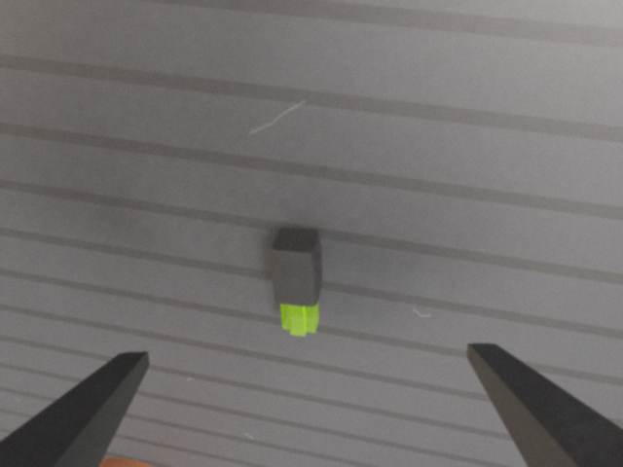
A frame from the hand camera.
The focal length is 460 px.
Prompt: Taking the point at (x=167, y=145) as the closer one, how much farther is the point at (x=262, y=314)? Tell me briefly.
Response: The point at (x=262, y=314) sits 3.4 cm further back.

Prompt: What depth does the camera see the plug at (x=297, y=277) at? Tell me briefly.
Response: The plug at (x=297, y=277) sits about 14.2 cm away.

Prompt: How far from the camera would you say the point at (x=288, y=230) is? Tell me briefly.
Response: The point at (x=288, y=230) sits about 14.7 cm away.

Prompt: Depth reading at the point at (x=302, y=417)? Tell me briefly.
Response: It's roughly 20.7 cm from the lens.

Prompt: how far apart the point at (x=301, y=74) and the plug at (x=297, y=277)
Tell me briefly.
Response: Estimated: 5.9 cm.

